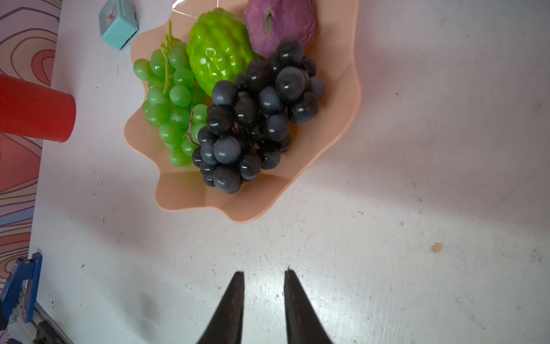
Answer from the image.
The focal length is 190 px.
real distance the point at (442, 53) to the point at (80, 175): 58.2 cm
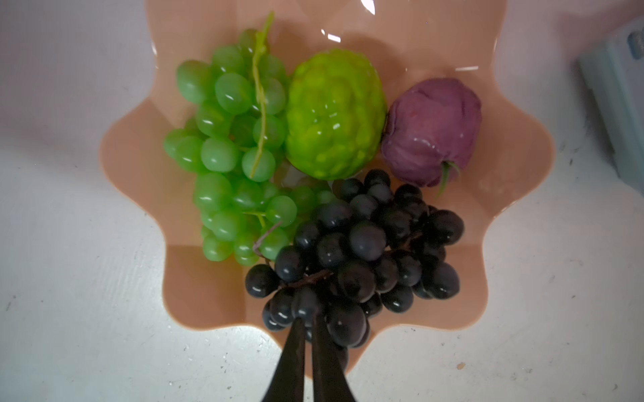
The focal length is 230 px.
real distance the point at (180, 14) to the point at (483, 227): 22.1 cm
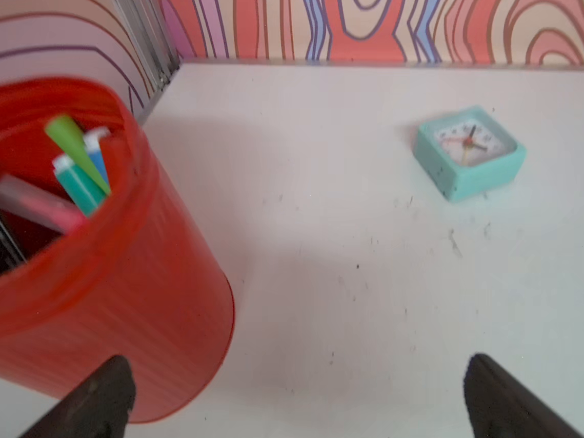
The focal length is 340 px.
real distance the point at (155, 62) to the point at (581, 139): 47.6 cm
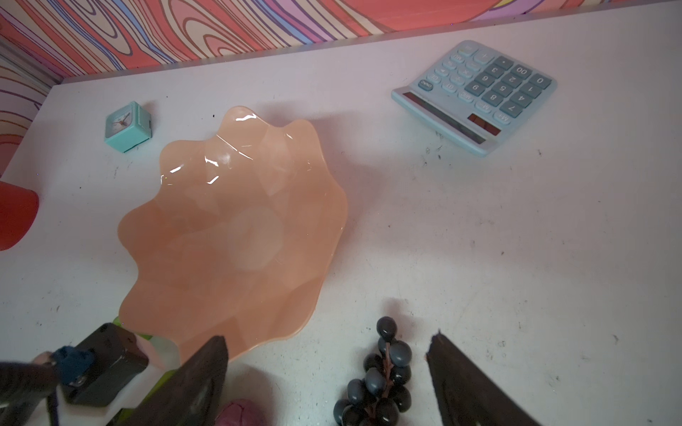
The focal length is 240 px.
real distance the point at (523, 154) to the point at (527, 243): 9.2 cm
